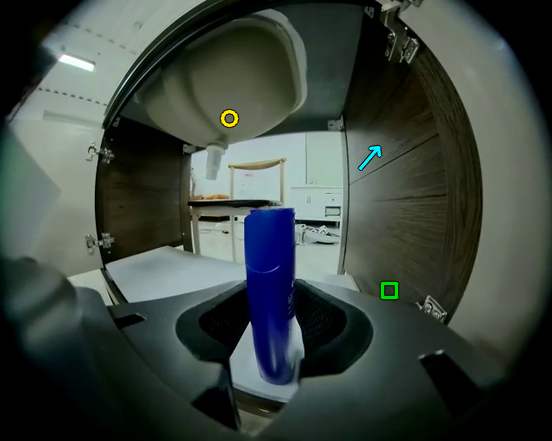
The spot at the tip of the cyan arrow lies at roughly 16.9 cm from the camera.
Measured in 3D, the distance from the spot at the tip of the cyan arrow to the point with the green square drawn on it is 22.4 cm.
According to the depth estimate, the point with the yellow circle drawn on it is 25.1 cm from the camera.
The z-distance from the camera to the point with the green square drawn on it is 13.1 cm.
